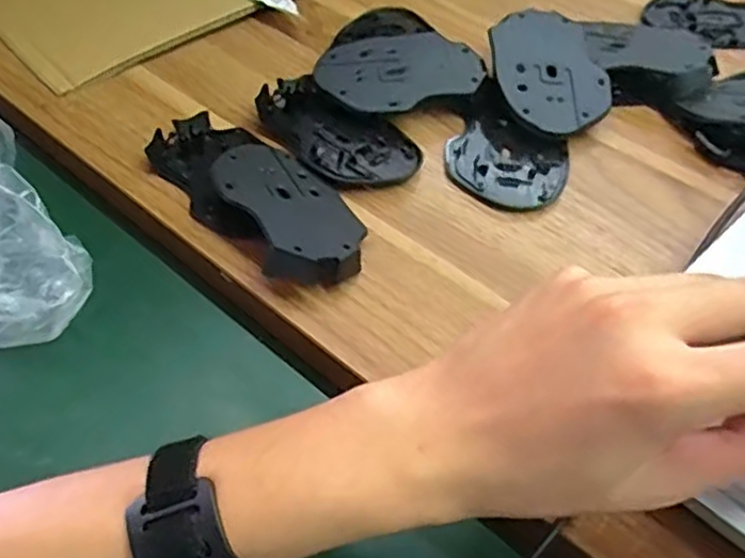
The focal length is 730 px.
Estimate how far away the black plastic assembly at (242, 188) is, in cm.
42.9
